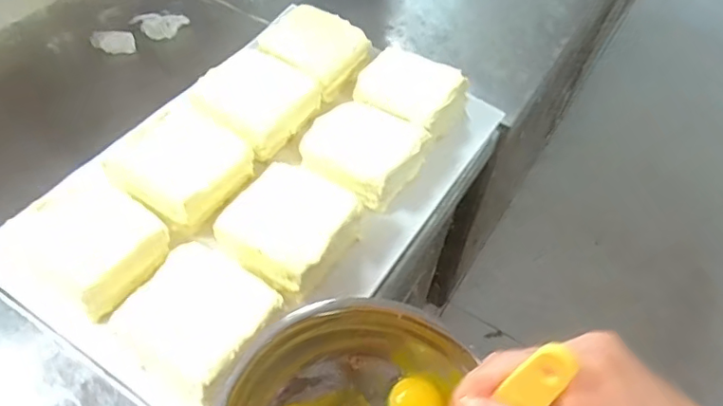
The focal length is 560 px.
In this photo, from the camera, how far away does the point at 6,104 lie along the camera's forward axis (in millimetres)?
818

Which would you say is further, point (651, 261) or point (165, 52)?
point (651, 261)

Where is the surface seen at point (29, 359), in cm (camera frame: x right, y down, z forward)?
(-34.2, 16.2, 58.0)

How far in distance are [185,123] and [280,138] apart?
0.373ft

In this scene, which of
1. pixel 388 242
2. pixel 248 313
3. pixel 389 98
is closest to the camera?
pixel 248 313

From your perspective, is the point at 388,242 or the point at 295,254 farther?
the point at 388,242

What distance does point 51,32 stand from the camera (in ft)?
2.815

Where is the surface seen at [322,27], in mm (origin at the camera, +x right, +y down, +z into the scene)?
(-54, -240, 770)

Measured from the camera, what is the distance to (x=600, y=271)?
1610mm

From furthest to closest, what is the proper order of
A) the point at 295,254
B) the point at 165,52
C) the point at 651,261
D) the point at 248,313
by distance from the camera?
the point at 651,261 > the point at 165,52 > the point at 295,254 > the point at 248,313

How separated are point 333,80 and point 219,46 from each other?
0.240 meters

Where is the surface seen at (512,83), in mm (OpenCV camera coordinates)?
(229, -182, 850)

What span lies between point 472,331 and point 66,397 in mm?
1009

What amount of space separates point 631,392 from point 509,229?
143.5 cm

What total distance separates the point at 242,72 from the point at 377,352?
455mm

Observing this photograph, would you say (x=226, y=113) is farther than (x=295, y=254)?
Yes

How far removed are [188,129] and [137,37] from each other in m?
0.286

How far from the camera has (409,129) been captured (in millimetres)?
695

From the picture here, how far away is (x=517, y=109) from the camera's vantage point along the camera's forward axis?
32.85 inches

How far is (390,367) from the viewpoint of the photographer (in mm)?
410

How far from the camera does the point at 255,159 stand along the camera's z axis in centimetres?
69.5

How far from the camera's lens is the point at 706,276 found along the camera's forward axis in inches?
59.44

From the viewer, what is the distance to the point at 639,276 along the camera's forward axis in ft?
5.180
